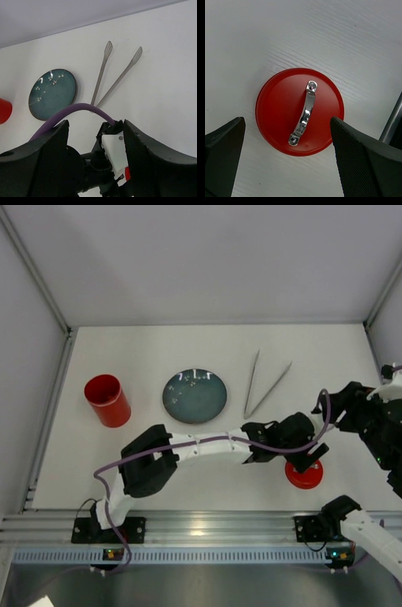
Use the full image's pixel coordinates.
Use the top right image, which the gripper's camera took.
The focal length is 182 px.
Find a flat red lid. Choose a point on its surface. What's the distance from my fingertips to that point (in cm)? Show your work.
Where the fingertips would meet: at (286, 119), depth ≈ 14.9 cm
Flat red lid: at (278, 109), depth ≈ 21.0 cm
Forward = object depth − fingertip depth = 21.0 − 14.9 = 6.1 cm
Right of the fingertips ≈ -0.9 cm
Down from the fingertips ≈ -0.3 cm
Straight-line distance = √(forward² + right² + down²) = √(6.1² + (-0.9)² + (-0.3)²) = 6.2 cm
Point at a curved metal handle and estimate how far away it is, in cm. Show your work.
Location: (302, 112)
Edges: (293, 145), (314, 81)
Span in the image = √((314 − 293)² + (145 − 81)²) = 67 px
Real span ≈ 7.8 cm
Depth = focal length × real span / span in the image = 182 × 7.8 / 67 = 21.2 cm
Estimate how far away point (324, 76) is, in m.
0.217
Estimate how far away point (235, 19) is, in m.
0.220
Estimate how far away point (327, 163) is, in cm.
23.4
